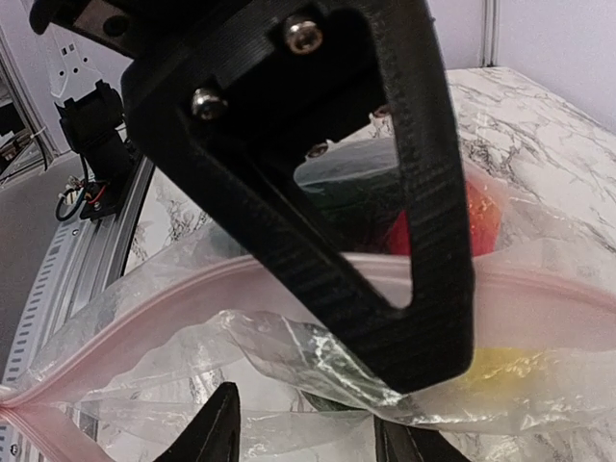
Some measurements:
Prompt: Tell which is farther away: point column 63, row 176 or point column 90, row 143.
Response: point column 63, row 176

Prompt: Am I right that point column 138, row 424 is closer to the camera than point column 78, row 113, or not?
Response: yes

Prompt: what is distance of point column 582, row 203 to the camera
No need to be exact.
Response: about 26 centimetres

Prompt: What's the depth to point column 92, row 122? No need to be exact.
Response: about 36 centimetres

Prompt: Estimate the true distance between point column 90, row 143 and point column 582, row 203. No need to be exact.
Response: about 60 centimetres

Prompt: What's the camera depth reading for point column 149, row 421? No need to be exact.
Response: about 19 centimetres

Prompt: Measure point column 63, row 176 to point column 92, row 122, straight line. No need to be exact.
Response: about 24 centimetres

